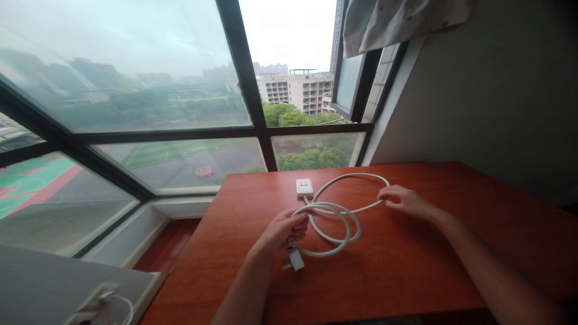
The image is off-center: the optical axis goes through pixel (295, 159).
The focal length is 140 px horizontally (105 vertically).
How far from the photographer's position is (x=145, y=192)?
0.979m

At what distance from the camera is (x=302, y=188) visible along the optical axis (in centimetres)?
47.8

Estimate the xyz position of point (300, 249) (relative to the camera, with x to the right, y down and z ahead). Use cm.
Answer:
(1.0, 25.5, 30.5)

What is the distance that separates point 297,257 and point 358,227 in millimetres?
149

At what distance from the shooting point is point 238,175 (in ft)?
1.934

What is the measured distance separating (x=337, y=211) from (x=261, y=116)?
0.541 m

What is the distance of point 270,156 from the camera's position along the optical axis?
30.77 inches

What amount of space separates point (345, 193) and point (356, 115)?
490 mm

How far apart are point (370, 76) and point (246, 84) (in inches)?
18.86

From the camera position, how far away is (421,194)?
45.7cm

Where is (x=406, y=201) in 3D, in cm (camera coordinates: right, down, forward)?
(25.9, 12.9, 33.7)

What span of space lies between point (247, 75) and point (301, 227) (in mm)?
632

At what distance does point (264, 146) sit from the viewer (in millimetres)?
721

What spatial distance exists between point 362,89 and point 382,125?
0.214 metres

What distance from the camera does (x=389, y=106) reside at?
1.855 ft

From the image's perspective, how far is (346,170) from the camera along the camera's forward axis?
64.6 centimetres

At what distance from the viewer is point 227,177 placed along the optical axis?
0.581m

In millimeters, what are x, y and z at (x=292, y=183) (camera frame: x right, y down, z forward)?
(-15, 123, 564)
